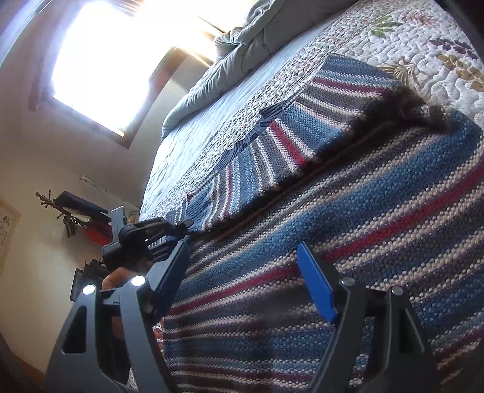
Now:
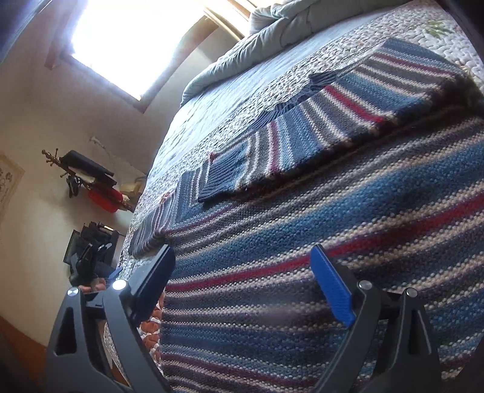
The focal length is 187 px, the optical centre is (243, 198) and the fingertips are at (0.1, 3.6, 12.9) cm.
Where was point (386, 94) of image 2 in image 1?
[316, 127]
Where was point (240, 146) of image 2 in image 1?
[207, 188]
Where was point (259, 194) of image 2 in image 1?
[220, 233]
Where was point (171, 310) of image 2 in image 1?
[170, 329]
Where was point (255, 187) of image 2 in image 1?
[215, 228]
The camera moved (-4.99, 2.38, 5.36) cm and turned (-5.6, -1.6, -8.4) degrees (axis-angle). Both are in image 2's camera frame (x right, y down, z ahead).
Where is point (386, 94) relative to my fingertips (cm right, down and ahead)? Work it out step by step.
Same point in image 1: (316, 127)
Lens distortion: too large to triangulate
Estimated depth ≈ 13.0 cm
Right of the camera ≈ 15.4 cm
Down from the camera ≈ -11.3 cm
From the fingertips = (right, down, depth) - fingertips = (15.4, -11.3, 13.0) - (0.1, 3.6, 12.9) = (15.3, -14.9, 0.1) cm
Between the fingers? no
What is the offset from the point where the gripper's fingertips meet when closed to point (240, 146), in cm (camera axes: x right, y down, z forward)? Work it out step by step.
Same point in image 1: (207, 188)
Lens distortion: small
With the camera's turn undone = (207, 188) rotated by (5.6, 1.6, 8.4) degrees = (215, 165)
Shift in x = 215 - 240 = -25 px
Pixels from centre = 215 - 243 = -28 px
Depth = (focal length · move right - pixels from centre · move ahead) / shift = (187 · (-4.99) - (-28) · 5.36) / (-25) = (-933.13 - (-150.08)) / (-25) = -783.05 / (-25) = 31.3 cm
Right of the camera ≈ -0.4 cm
Down from the camera ≈ -9.0 cm
From the fingertips = (right, down, depth) - fingertips = (-0.4, -9.0, 31.3) - (0.1, 3.6, 12.9) = (-0.5, -12.6, 18.4) cm
Between the fingers? no
